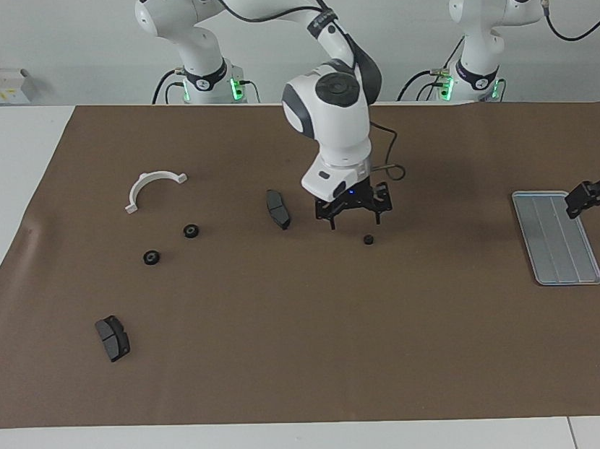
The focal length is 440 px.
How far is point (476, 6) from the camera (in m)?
1.11
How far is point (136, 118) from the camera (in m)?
1.20
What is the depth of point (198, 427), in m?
0.77
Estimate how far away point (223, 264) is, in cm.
95.1
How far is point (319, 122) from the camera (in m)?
0.68
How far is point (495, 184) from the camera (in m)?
1.09
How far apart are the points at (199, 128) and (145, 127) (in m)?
0.14
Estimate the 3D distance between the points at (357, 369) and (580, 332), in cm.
44.9
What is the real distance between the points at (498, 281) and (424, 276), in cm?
15.6
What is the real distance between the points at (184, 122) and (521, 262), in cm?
91.7
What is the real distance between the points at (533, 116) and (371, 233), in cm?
58.7
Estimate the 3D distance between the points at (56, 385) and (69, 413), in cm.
6.1
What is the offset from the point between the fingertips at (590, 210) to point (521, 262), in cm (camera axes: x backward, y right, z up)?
-15.0, -6.8, -12.0
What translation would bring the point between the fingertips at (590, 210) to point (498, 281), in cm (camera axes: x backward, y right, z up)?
-12.6, -12.7, -15.8
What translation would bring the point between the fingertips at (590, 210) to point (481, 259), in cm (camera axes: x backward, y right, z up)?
-15.4, -15.4, -11.5
